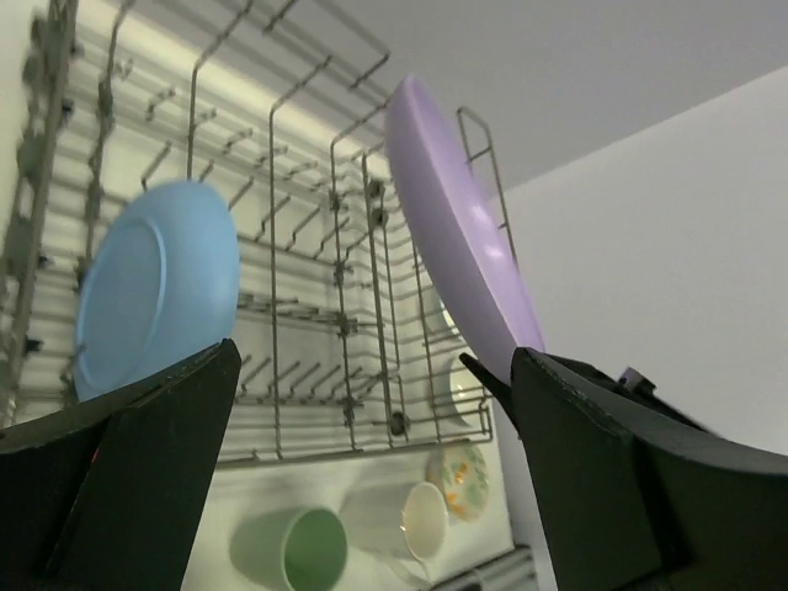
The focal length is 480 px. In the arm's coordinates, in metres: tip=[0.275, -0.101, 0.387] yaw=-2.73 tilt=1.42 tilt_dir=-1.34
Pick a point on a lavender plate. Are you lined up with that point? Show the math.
Lavender plate: at (463, 249)
Going straight down, the gripper lands at: (17, 456)
Gap right in the picture ≈ 0.049 m
Gap up in the picture ≈ 0.060 m
Picture right, in the arm's axes = (cos(yaw), sin(yaw)) = (cos(-2.73), sin(-2.73)) = (-0.916, -0.400)
Picture up, in the arm's axes = (-sin(yaw), cos(yaw)) = (0.400, -0.916)
Move = gap right × picture right + gap up × picture up = 0.049 × (-0.916, -0.400) + 0.060 × (0.400, -0.916) = (-0.021, -0.075) m
Goal = tip + move = (0.275, -0.101) + (-0.021, -0.075) = (0.254, -0.176) m
Length of the move = √((-0.021)² + (-0.075)²) = 0.078 m
Lined up (within 0.02 m)? 0.078 ≥ 0.02, so no
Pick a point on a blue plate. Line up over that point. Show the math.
Blue plate: at (160, 288)
Going straight down, the gripper lands at: (17, 456)
Gap right in the picture ≈ 0.003 m
Gap up in the picture ≈ 0.085 m
Picture right, in the arm's axes = (cos(yaw), sin(yaw)) = (cos(-2.73), sin(-2.73)) = (-0.916, -0.400)
Picture up, in the arm's axes = (-sin(yaw), cos(yaw)) = (0.400, -0.916)
Move = gap right × picture right + gap up × picture up = 0.003 × (-0.916, -0.400) + 0.085 × (0.400, -0.916) = (0.031, -0.079) m
Goal = tip + move = (0.275, -0.101) + (0.031, -0.079) = (0.306, -0.180) m
Length of the move = √(0.031² + (-0.079)²) = 0.085 m
Already lined up (within 0.02 m)? 0.085 ≥ 0.02, so no
